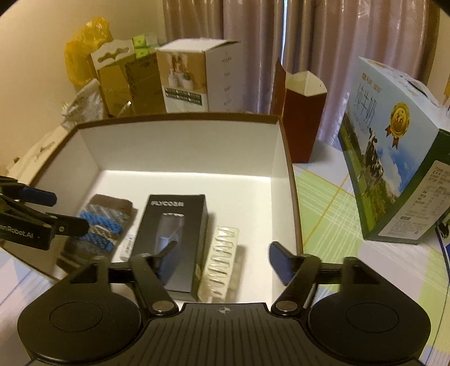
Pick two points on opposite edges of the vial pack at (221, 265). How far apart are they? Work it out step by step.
Actual size ≈ 3.0 cm
Opposite edges: (205, 262), (233, 268)
Apparent size = sqrt((233 - 205)^2 + (268 - 262)^2) = 29 px
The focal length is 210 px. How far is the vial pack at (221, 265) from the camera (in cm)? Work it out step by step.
Depth = focal length * actual size / apparent size = 210 * 3.0 / 29 = 21.7 cm
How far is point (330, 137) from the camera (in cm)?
118.4
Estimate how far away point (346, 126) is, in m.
0.371
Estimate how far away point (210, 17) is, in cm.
100.9
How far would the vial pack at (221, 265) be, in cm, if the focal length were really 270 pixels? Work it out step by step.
Depth = focal length * actual size / apparent size = 270 * 3.0 / 29 = 27.9 cm
